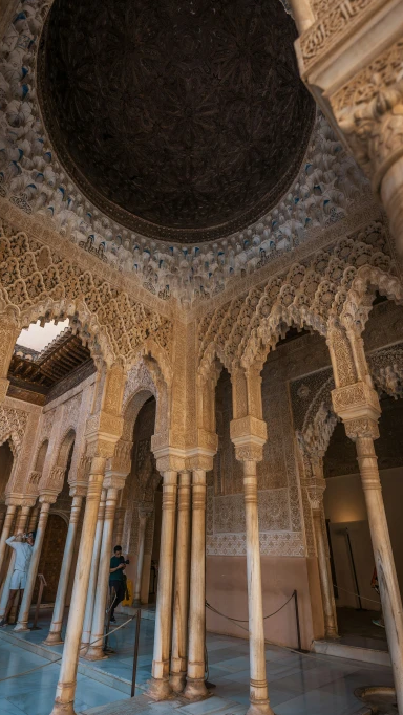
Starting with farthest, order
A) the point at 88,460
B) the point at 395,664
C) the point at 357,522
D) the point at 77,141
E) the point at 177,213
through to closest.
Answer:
the point at 357,522
the point at 88,460
the point at 177,213
the point at 77,141
the point at 395,664

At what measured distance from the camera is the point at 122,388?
492 cm

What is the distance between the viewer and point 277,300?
4.86 metres

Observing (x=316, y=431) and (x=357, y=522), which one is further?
(x=357, y=522)

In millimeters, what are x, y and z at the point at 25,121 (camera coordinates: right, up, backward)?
(-1744, 2329, -4075)

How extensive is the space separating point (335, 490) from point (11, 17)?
11.9 metres

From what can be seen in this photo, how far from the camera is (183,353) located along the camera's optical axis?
570 cm

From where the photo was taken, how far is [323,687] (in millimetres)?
4428

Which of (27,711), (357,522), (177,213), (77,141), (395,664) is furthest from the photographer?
(357,522)

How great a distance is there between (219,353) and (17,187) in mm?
2994

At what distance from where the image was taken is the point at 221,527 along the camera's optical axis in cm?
786

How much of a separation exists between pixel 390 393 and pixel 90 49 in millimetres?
6237

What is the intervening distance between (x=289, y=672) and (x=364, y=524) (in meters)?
6.85

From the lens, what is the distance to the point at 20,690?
4.32 metres

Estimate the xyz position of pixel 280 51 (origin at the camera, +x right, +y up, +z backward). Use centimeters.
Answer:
(84, 325, -455)

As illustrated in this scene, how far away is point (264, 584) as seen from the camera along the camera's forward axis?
22.5 ft

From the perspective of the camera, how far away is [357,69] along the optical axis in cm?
188

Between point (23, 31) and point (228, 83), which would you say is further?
point (228, 83)

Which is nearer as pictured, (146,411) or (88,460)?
(88,460)

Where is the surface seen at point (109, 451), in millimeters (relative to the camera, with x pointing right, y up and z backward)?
(-1069, -1098, -4600)

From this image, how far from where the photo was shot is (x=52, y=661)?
223 inches

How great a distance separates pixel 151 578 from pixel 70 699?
33.3 ft

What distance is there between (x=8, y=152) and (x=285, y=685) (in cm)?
654
